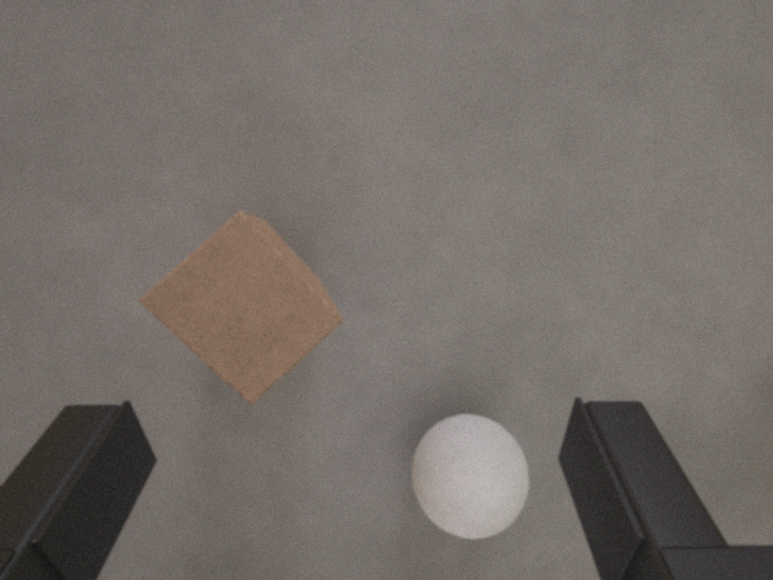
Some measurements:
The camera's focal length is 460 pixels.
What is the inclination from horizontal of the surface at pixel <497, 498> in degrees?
9
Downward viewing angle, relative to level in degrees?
76
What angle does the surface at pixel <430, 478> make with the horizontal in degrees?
64
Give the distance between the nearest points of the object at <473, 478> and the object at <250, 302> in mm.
106
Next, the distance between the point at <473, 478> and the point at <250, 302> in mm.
161
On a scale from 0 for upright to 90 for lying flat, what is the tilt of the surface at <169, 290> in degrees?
90
